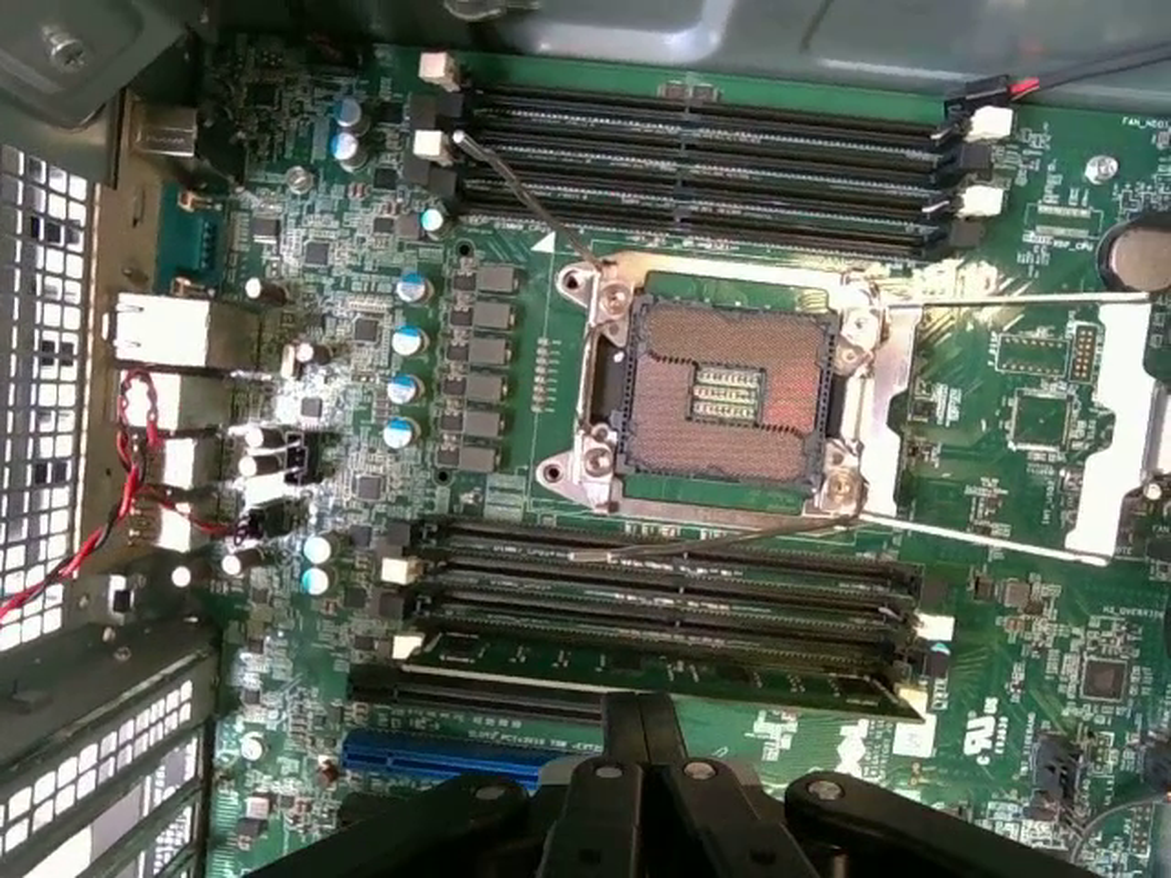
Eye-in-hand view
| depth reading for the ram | 19.9 cm |
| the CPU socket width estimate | 5.8 cm |
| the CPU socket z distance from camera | 20.9 cm |
